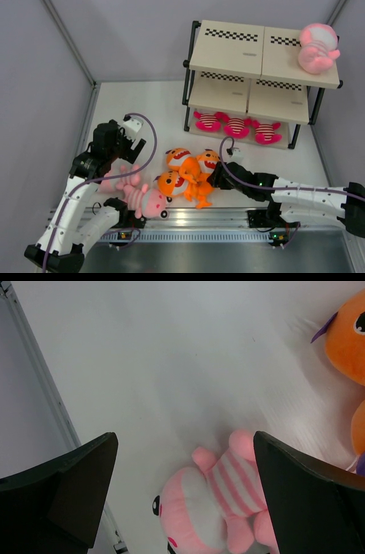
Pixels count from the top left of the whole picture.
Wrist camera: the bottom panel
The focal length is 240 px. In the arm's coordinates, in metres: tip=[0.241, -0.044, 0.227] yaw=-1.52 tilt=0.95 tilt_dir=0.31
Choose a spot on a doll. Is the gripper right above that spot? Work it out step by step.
Doll: at (213, 517)
Where the gripper would land: (236, 425)
Error right in the image ≈ -0.017 m
Error up in the image ≈ -0.107 m
Image right, in the arm's axes = (cos(yaw), sin(yaw)) = (cos(-1.52), sin(-1.52)) = (0.051, -0.999)
Image up, in the arm's axes = (-sin(yaw), cos(yaw)) = (0.999, 0.051)
Move = error right × image right + error up × image up = -0.017 × (0.051, -0.999) + (-0.107) × (0.999, 0.051) = (-0.108, 0.012) m
Target = tip + move = (0.241, -0.044) + (-0.108, 0.012) = (0.133, -0.032) m
Length of the move = √((-0.108)² + 0.012²) = 0.109 m
Lined up (within 0.02 m)? 0.109 ≥ 0.02, so no
